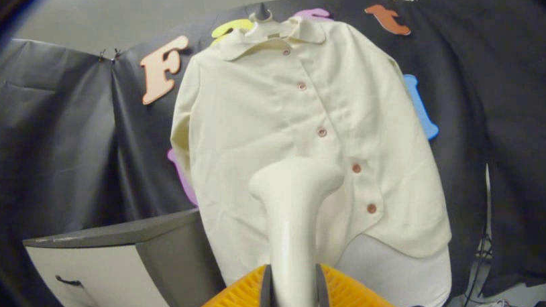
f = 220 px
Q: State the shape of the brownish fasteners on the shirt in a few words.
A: Small and round
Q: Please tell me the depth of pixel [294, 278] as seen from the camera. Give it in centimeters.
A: 11.5 centimeters
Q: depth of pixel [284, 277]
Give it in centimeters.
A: 11.7 centimeters
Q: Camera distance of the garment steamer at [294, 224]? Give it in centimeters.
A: 14.6 centimeters
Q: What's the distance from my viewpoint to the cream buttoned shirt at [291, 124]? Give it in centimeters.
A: 35.5 centimeters
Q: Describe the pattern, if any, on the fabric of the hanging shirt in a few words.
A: Plain, no printed pattern
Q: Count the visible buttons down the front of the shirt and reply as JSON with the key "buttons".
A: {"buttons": 5}
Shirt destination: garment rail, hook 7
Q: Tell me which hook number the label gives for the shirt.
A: The label gives hook 7 for the shirt.
